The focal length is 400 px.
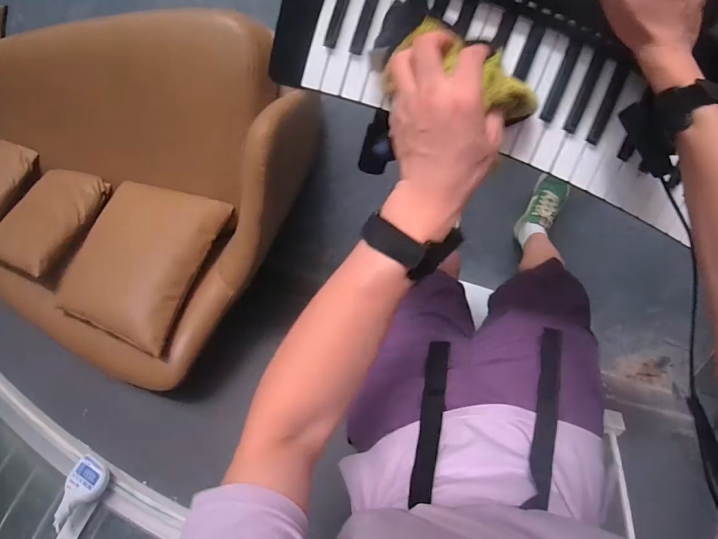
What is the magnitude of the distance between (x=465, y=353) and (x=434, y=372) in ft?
0.198

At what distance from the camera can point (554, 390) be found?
48.8 centimetres

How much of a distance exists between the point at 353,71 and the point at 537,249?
848 millimetres

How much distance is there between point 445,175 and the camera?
29.9 centimetres

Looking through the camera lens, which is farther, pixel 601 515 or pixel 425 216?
pixel 601 515

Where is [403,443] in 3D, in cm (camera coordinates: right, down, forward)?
(5.6, 23.6, 50.2)

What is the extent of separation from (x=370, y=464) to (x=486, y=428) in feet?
0.543

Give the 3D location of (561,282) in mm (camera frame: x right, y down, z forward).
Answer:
(392, 24, 704)

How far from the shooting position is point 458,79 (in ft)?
0.911

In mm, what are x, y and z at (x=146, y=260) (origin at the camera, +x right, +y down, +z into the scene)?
(-553, -28, 925)

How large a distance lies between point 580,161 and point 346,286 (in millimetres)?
264

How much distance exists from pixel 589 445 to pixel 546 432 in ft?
0.233

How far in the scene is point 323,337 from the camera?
0.317m

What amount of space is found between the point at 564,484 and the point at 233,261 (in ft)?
2.751

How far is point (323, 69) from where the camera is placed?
1.242 ft

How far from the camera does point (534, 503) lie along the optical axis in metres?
0.343

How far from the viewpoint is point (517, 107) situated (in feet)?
1.024

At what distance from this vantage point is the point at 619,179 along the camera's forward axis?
341mm

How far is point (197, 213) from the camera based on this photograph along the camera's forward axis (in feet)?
3.341
